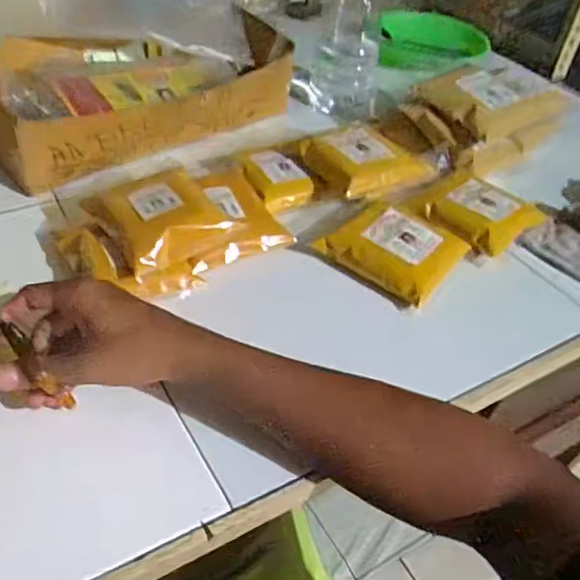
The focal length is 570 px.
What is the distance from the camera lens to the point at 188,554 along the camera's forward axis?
35.1 centimetres

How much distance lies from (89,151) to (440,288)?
0.387m

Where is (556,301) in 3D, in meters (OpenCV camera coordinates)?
(0.263, 0.014, 0.580)

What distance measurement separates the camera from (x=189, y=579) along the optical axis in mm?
469

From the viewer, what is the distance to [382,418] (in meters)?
0.404

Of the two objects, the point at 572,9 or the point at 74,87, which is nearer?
the point at 74,87

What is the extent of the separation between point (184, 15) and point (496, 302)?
527mm

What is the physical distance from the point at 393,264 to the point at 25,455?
0.356 meters

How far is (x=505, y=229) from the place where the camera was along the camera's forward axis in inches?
23.62

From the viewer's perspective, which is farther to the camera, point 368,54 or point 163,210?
point 368,54

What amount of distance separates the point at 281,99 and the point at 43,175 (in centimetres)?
33.1

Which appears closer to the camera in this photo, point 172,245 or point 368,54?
point 172,245

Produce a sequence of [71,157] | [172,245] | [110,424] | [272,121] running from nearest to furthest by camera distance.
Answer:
[110,424]
[172,245]
[71,157]
[272,121]

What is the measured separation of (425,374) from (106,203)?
33.8 centimetres

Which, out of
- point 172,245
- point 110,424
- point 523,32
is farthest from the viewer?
point 523,32

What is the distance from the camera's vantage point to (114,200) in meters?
0.519

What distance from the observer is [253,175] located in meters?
0.624

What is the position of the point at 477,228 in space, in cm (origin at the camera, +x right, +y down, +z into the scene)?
(19.1, -6.0, 60.1)

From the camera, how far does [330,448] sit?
1.306 feet

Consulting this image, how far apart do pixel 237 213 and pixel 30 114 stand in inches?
9.98

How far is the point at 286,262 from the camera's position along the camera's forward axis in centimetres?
55.8

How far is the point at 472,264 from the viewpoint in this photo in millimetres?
596

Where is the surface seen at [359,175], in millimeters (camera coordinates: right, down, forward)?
(70, -117, 605)
